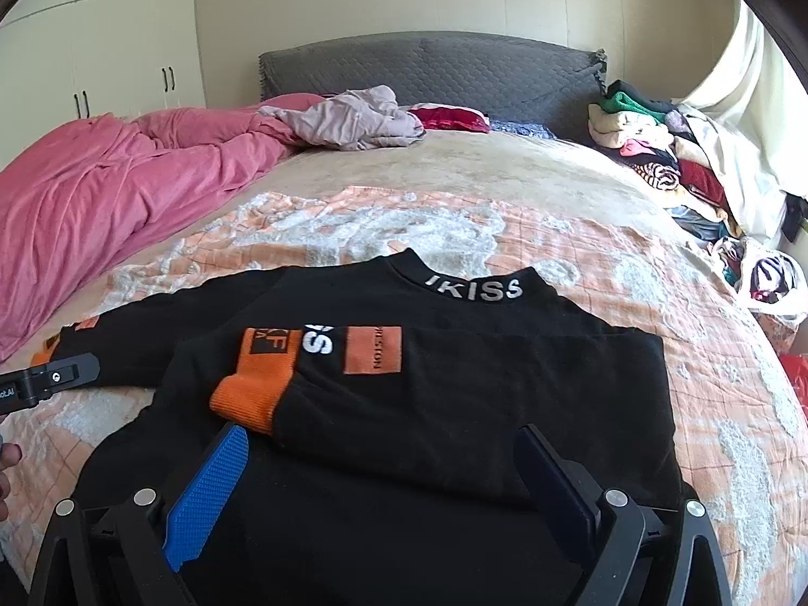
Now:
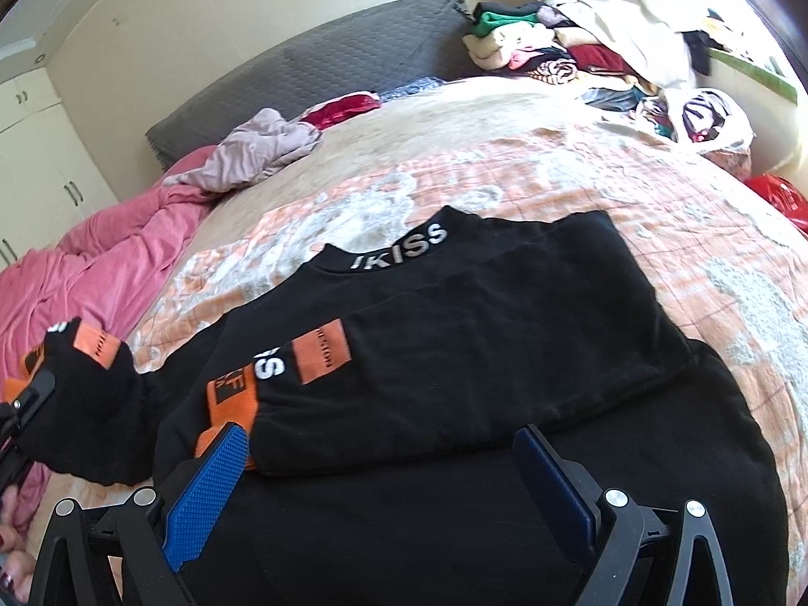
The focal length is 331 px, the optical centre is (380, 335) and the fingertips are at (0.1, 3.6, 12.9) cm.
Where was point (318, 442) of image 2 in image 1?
[345, 437]
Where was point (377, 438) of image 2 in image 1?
[403, 456]
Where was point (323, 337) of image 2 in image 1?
[380, 338]
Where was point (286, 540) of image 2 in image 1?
[278, 517]
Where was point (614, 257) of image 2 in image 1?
[653, 384]
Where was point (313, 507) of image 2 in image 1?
[316, 495]
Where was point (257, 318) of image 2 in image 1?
[315, 286]
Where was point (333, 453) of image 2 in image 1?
[357, 454]
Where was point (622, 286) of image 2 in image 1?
[649, 412]
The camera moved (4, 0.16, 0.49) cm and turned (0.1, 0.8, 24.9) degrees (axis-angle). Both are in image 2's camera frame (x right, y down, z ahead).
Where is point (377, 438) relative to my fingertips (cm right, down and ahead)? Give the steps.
Match in image 1: (403, 456)
Lens distortion: small
Corrected for the turn = (403, 456) rotated by (-0.1, -0.8, -24.9) degrees = (447, 436)
Disparity in x = 447 - 377 = 70 px
Pixels from centre = 447 - 380 = 67 px
Depth = (focal length * move right - pixels from centre * move ahead) / disparity = (331 * 4 - 67 * 0.49) / 70 = (1324 - 32.83) / 70 = 1291.17 / 70 = 18.4 cm
Right of the camera: about -0.2 cm
Down from the camera: about 5.9 cm
From the fingertips = (right, down, depth) - fingertips = (-0.2, 5.9, 18.4) - (0.1, 3.6, 12.9) = (-0.3, 2.3, 5.5) cm
Between the fingers? no
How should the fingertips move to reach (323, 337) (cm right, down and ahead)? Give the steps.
Match in image 1: (380, 338)
Lens distortion: small
Corrected for the turn = (380, 338) rotated by (-0.1, -0.8, -24.9) degrees = (377, 339)
Disparity in x = 377 - 323 = 54 px
Pixels from centre = 377 - 380 = -3 px
Depth = (focal length * move right - pixels from centre * move ahead) / disparity = (331 * 4 - (-3) * 0.49) / 54 = (1324 - (-1.47)) / 54 = 1325.47 / 54 = 24.5 cm
Right of the camera = (x - centre x) * depth / focal length = (323 - 380) * 24.5 / 331 = -4.2 cm
Down from the camera = (y - centre y) * depth / focal length = (337 - 335) * 24.5 / 331 = 0.1 cm
From the fingertips = (right, down, depth) - fingertips = (-4.2, 0.1, 24.5) - (0.1, 3.6, 12.9) = (-4.3, -3.5, 11.6) cm
Between the fingers? no
